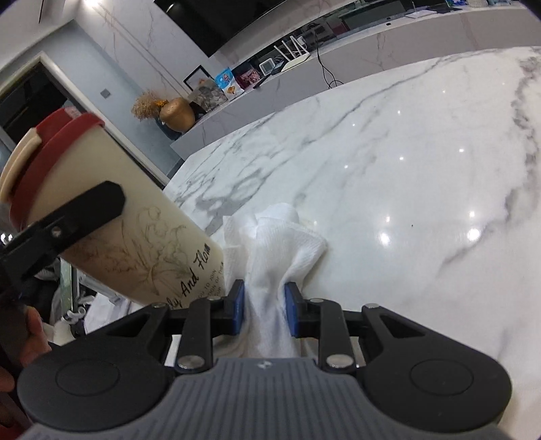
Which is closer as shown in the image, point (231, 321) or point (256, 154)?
point (231, 321)

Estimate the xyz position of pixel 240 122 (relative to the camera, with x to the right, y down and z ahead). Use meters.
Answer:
(-0.197, -0.835, 1.852)

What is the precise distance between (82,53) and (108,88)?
629 millimetres

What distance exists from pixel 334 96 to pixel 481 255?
1.227 ft

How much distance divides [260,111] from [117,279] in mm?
1777

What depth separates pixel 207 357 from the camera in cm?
6.0

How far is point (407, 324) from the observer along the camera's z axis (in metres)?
0.074

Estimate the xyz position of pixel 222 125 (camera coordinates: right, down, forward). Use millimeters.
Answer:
(-357, -855, 1958)

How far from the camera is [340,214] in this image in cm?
21.9

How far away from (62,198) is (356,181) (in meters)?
0.236

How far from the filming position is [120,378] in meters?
0.046

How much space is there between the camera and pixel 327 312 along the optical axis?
8.8cm

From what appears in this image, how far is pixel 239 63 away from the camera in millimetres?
1664

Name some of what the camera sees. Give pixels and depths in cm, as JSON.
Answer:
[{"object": "crumpled white cloth", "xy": [281, 244], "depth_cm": 15.5}, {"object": "container", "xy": [135, 237], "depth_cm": 13.6}]

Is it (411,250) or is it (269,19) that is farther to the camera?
(269,19)

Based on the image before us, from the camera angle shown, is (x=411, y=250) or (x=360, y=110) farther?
(x=360, y=110)

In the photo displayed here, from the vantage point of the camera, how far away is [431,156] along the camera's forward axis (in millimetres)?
186

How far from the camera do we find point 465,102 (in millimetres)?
189
